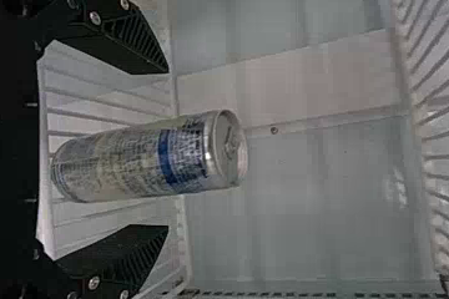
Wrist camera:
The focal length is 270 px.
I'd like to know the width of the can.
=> 0.050 m
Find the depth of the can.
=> 0.171 m
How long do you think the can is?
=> 0.139 m
